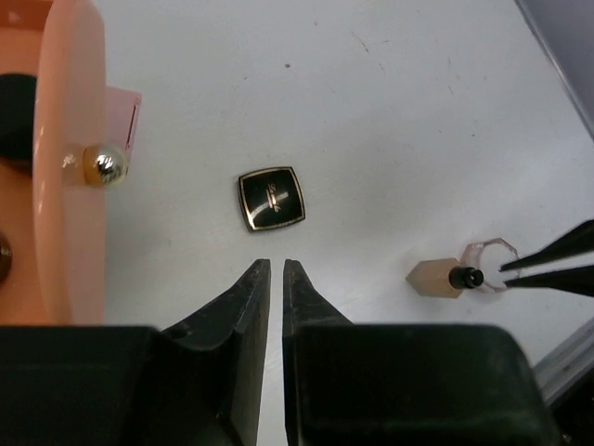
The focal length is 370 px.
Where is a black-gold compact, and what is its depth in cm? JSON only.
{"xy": [271, 199], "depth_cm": 39.8}
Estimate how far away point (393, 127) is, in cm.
47.2
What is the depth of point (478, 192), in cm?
48.9
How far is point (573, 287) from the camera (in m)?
0.238
